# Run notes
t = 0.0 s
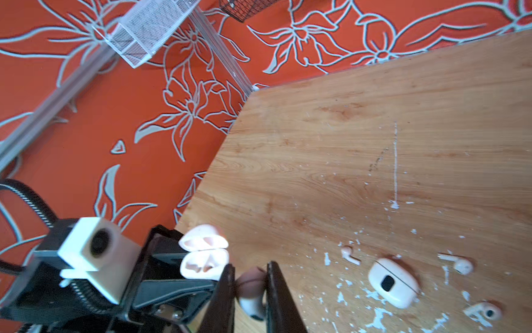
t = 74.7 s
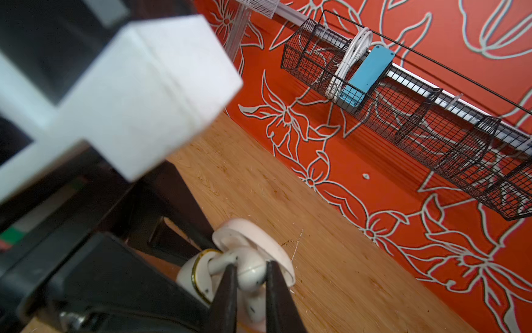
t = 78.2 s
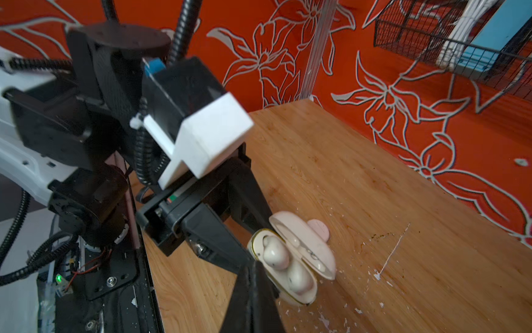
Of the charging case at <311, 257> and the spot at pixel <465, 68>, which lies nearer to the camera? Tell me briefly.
The charging case at <311, 257>, it seems.
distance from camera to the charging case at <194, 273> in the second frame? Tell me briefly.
The charging case at <194, 273> in the second frame sits about 3.9 inches away.
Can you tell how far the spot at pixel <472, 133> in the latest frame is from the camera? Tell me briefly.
It's 21.6 inches away.
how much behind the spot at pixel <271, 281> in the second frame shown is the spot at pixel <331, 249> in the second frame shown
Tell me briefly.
That's about 18.4 inches.
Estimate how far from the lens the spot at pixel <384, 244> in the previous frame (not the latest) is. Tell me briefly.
I'd estimate 27.3 inches.
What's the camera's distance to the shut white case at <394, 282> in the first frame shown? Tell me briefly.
Close to 11.5 inches.
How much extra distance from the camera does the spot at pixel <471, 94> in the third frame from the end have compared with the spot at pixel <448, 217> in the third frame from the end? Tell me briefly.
It's 3.0 inches farther away.
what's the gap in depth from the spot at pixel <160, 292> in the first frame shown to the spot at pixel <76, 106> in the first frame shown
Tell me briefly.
11.6 inches farther.
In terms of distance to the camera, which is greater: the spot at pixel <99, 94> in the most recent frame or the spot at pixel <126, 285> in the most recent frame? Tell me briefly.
The spot at pixel <126, 285> in the most recent frame is deeper.
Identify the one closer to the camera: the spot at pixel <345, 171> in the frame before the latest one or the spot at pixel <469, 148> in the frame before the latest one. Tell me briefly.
That would be the spot at pixel <469, 148> in the frame before the latest one.
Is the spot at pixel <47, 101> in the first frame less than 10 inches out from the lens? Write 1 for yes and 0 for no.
0
